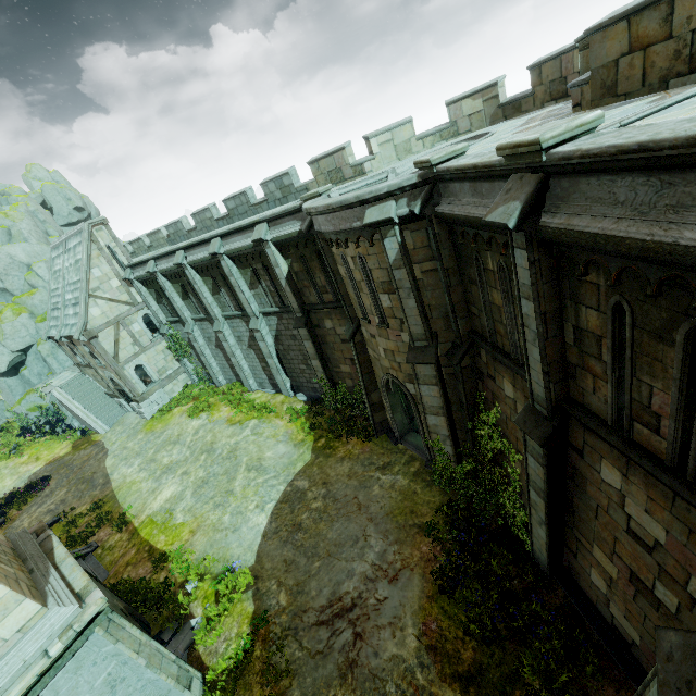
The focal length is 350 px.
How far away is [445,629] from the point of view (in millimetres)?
9258

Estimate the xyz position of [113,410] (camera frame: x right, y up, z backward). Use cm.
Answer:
(-1916, -511, -2845)

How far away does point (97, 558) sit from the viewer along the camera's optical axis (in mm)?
15922

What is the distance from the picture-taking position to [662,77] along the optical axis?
247 inches

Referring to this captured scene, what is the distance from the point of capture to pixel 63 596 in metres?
7.51

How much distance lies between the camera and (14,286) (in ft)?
107

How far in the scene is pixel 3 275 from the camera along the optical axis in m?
32.2

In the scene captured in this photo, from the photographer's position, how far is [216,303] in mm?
21531

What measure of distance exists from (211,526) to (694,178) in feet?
56.0

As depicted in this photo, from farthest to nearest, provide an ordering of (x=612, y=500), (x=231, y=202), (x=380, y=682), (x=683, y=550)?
(x=231, y=202), (x=380, y=682), (x=612, y=500), (x=683, y=550)

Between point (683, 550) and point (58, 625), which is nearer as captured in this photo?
point (683, 550)

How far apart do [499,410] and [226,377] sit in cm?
2079

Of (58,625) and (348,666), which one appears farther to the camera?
(348,666)

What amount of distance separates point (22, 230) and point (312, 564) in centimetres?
4076

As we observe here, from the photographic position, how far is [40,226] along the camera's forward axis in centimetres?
3838

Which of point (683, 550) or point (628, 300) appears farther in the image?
point (683, 550)

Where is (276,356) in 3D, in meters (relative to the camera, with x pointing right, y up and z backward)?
(-4.20, -0.48, -20.52)

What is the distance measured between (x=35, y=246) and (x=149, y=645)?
129 feet

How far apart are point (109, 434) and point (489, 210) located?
1206 inches

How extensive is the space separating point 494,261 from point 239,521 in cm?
1376

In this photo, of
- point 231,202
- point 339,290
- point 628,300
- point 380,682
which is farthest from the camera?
point 231,202

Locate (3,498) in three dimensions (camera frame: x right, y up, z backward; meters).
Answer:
(-23.72, -10.38, -23.98)

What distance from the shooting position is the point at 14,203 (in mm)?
37062
